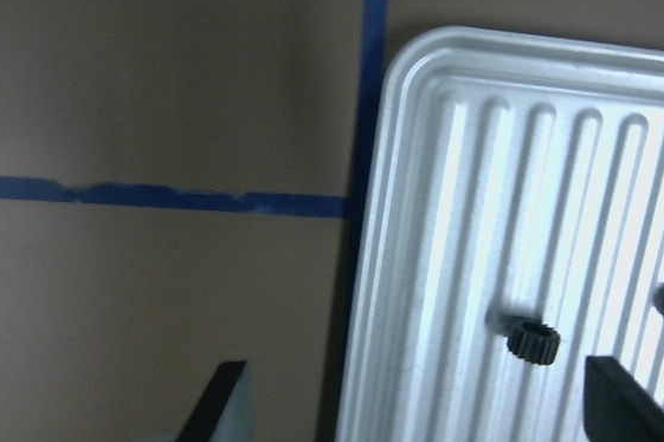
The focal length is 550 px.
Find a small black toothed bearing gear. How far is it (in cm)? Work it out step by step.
Location: (532, 339)
Edge pixels: (509, 334), (557, 350)
Size in the image = √((557 - 509)² + (350 - 334)²) = 51 px
Actual size ≈ 2.0 cm
Distance from the camera = focal length · actual size / size in the image = 550 · 2.0 / 51 = 21.6 cm
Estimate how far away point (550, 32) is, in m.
0.227
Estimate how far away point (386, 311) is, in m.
0.248
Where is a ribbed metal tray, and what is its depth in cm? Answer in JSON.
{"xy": [555, 176], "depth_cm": 23.8}
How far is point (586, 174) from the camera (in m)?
0.238
